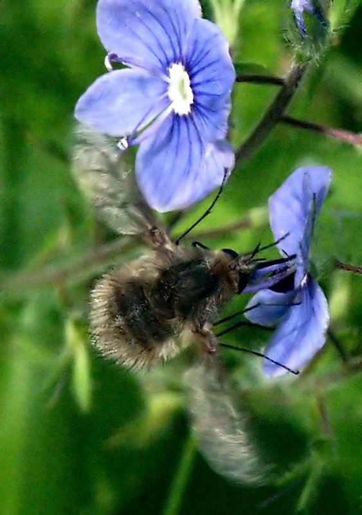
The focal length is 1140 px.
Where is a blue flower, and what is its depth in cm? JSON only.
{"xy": [303, 292], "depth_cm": 5.7}
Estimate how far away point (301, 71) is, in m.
0.057
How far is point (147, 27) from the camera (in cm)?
5.8
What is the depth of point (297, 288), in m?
0.057
